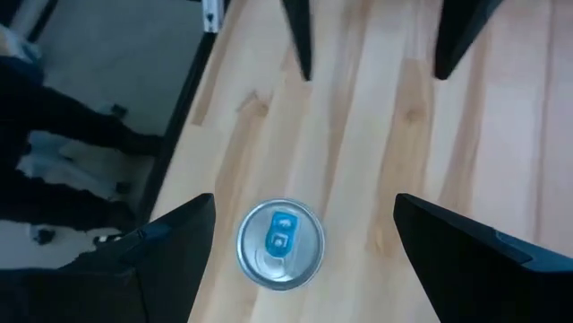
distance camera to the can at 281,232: 16.6 cm
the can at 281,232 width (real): 5.0 cm
